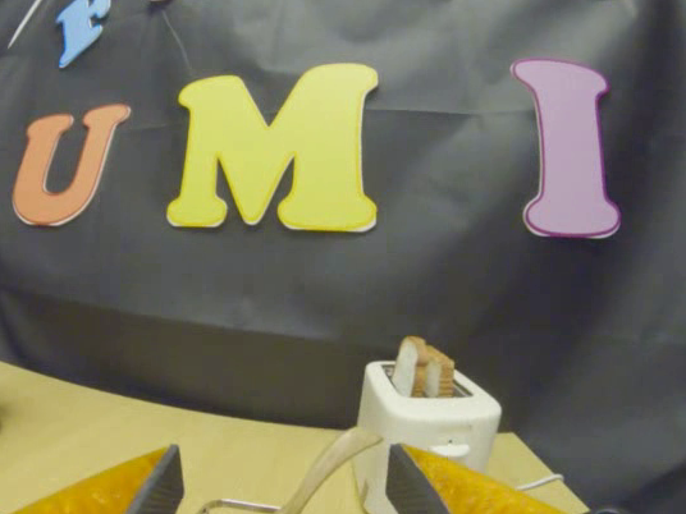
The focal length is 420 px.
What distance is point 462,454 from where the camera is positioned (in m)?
0.33

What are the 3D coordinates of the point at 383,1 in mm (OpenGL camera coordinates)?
(94, 522, -625)

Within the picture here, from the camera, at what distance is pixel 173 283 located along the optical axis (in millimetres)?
639

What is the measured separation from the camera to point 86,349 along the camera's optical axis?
0.67 meters

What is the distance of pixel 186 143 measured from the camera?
2.192 feet

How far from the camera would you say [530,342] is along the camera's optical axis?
1.832 feet

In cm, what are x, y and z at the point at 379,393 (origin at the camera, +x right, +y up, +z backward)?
(4.1, -15.5, -40.7)

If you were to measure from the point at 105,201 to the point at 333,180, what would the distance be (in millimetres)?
428

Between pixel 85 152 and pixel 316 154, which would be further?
pixel 85 152

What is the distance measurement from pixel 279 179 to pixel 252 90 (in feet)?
0.65

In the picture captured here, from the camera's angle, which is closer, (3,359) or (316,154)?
(316,154)

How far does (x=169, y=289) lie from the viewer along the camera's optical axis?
2.095ft

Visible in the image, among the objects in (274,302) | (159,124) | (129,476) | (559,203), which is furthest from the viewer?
(159,124)

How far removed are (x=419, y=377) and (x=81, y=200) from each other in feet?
2.30

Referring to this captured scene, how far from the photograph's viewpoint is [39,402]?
551 mm

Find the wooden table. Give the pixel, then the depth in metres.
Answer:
[79,443], 0.441 metres

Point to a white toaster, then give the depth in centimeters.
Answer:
(425,417), 34.0 centimeters

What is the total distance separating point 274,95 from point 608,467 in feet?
2.85

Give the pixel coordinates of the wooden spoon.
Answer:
[316, 475]

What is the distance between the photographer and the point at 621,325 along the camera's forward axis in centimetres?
51.1
